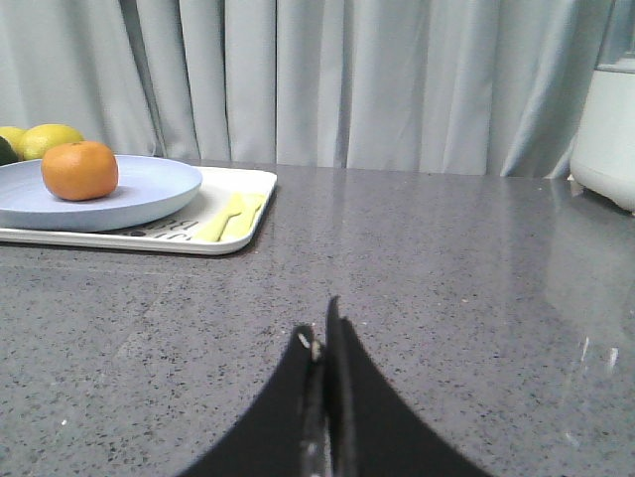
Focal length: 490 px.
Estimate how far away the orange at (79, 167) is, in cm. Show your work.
Real size ≈ 5.8 cm
Endpoints: (75, 142), (84, 198)
Apparent size = √((84 − 75)² + (198 − 142)²) = 57 px
Depth = focal length × real size / apparent size = 490 × 5.8 / 57 = 49.9 cm
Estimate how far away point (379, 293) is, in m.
0.377
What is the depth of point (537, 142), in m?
0.750
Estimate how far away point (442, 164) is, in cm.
76.4
